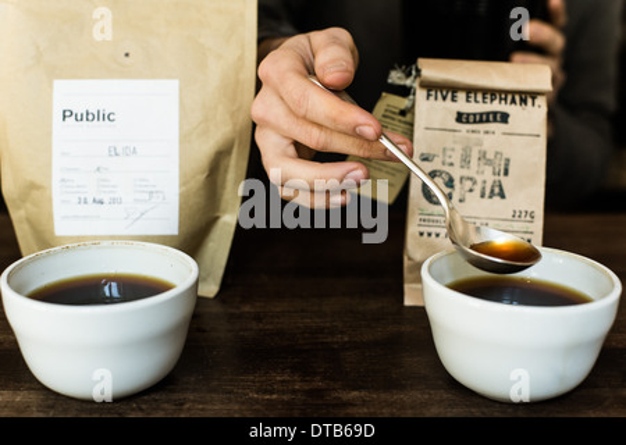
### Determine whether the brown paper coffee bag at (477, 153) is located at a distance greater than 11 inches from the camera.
Yes

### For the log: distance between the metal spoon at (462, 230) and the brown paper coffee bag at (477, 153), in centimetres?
Roughly 5.6 centimetres in a straight line.

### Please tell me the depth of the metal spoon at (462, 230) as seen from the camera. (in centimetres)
It's 54.9 centimetres away.

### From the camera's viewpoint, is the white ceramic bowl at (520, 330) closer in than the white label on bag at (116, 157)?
Yes

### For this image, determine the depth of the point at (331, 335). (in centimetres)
It's about 54.0 centimetres away.

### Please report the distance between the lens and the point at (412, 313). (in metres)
Maybe 0.573 metres.

